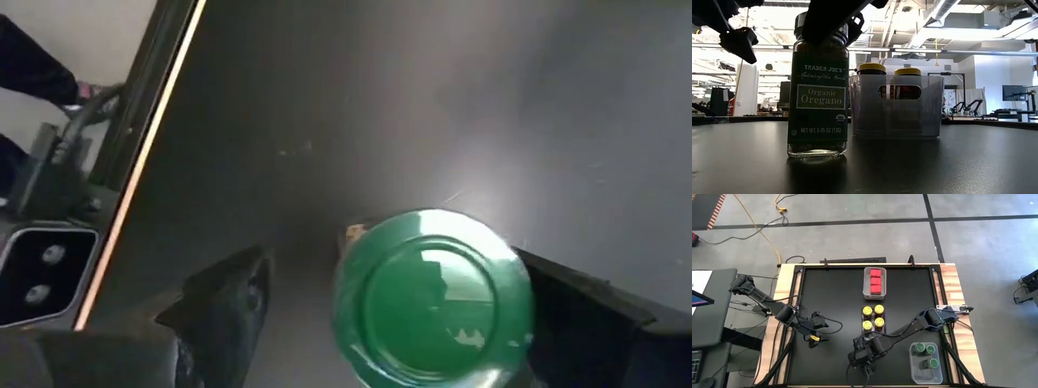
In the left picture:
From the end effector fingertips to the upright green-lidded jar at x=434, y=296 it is 1.6in.
